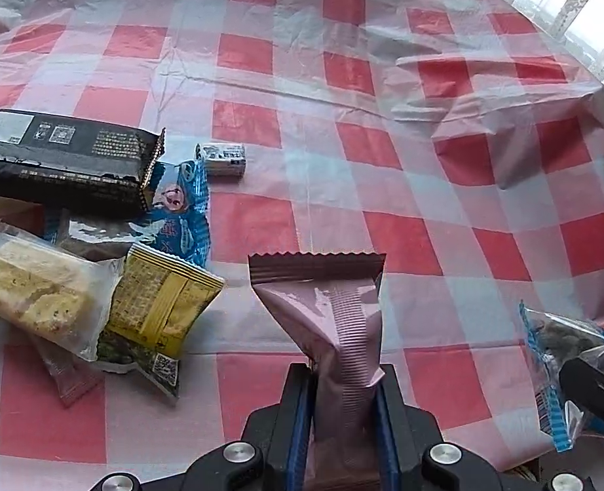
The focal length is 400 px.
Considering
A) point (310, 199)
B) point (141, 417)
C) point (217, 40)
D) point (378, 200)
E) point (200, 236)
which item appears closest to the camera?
point (141, 417)

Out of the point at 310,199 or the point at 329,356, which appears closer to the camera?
the point at 329,356

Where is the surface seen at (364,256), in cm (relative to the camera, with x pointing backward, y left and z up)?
(-11.6, -1.8, -0.3)

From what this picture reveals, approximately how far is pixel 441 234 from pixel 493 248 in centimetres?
6.0

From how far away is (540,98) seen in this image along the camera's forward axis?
1.150ft

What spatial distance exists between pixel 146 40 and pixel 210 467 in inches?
15.35

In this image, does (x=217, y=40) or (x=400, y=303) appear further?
(x=217, y=40)

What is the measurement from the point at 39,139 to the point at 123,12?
0.25m

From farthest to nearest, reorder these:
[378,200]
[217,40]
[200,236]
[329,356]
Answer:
[217,40], [378,200], [200,236], [329,356]

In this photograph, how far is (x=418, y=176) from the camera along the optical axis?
0.35 metres

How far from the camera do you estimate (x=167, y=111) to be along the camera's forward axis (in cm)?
29.5

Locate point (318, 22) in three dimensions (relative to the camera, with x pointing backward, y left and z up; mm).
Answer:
(-418, -14, 258)

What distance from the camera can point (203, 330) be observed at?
20.1cm

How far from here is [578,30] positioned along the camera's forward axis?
651 millimetres

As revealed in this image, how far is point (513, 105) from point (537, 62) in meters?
0.08

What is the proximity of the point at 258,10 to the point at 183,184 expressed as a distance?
282mm

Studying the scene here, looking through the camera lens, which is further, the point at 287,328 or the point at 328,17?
the point at 328,17

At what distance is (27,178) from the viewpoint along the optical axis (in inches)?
6.88

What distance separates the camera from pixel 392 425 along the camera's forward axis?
0.08m

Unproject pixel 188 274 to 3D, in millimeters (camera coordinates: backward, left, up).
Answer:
(-194, 56, -14)

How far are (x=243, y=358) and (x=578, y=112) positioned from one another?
39.8 cm

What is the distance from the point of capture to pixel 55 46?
0.993ft

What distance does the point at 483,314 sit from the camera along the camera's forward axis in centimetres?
27.8
